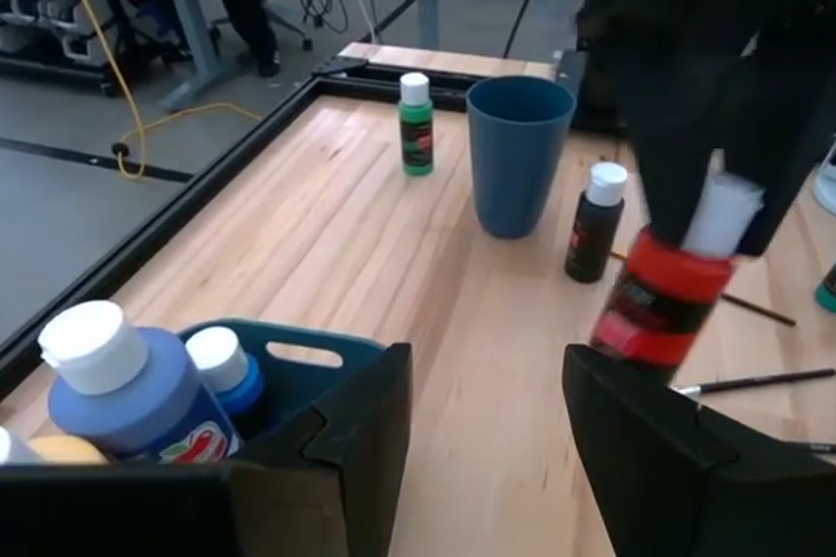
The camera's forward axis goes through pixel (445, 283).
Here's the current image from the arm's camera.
Question: What are the components, in centimeters, of the vector that starts at the fingertips and ends at the red apple label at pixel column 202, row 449? Use camera axes x right, y up, z backward.
Answer: (-11.4, -5.2, -10.2)

